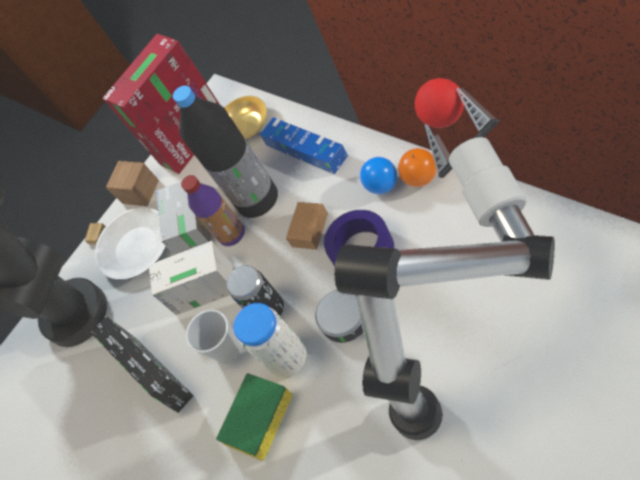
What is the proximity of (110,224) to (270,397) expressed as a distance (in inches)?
21.17

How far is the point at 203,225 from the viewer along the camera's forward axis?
1394 mm

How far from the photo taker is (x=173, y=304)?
131.6cm

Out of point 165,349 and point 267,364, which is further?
point 165,349

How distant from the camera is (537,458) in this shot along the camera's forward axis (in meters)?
1.04

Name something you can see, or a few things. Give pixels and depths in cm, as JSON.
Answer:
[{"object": "bottle", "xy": [225, 154], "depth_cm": 124.4}, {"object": "jar", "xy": [253, 289], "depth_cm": 118.6}]

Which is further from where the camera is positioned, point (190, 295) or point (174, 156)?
point (174, 156)

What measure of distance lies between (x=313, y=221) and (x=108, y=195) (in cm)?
143.7

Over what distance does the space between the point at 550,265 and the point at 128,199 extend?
86.8cm

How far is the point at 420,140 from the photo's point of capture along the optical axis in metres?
2.08

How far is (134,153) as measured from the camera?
261.6 centimetres

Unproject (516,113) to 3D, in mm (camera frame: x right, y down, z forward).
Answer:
(449, -289, 1701)

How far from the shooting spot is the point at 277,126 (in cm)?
144.6

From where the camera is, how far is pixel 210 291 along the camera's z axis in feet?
4.29

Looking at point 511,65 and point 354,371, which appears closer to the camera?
point 354,371

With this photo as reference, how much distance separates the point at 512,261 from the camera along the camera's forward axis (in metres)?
0.95

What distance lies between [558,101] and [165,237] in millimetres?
865

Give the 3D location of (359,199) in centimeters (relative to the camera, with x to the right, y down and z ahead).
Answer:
(7.1, -7.3, 134.8)
